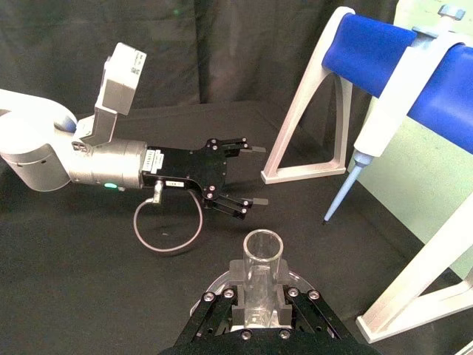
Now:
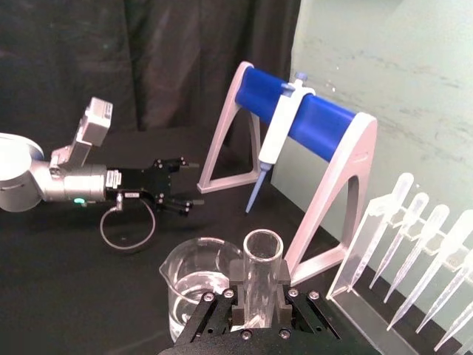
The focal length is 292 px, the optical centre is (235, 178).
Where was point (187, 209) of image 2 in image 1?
[244, 210]
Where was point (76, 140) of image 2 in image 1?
[96, 105]
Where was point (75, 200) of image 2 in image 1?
[106, 185]
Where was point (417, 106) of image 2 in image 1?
out of view
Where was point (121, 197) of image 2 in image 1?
[161, 185]
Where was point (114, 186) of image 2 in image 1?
[153, 171]
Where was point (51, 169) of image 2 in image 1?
[74, 144]
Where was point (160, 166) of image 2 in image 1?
[215, 147]
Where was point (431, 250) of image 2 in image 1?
out of view
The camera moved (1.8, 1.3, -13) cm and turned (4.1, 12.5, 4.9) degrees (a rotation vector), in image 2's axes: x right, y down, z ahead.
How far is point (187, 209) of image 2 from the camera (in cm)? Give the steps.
Match in image 1: (244, 210)
Lens distortion: small
Without the rotation = (244, 210) rotated by (-4.1, -12.5, -4.9) degrees = (183, 234)
Parallax in y = 234 - 209 = 25 px
Pixels from centre = 234 - 178 = 56 px
Depth = (focal length * move down - pixels from centre * move ahead) / parallax = (292 * 1.3 - 56 * (-13)) / 25 = (379.6 - (-728)) / 25 = 1107.6 / 25 = 44.3 cm
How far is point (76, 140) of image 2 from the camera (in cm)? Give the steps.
Match in image 1: (96, 105)
Lens distortion: small
Without the rotation = (96, 105) rotated by (-4.1, -12.5, -4.9) degrees = (4, 135)
Parallax in x = 4 - 76 = -72 px
Pixels from centre = 4 - 235 = -231 px
Depth = (focal length * move right - pixels from centre * move ahead) / parallax = (292 * 1.8 - (-231) * (-13)) / (-72) = (525.6 - 3003) / (-72) = -2477.4 / (-72) = 34.4 cm
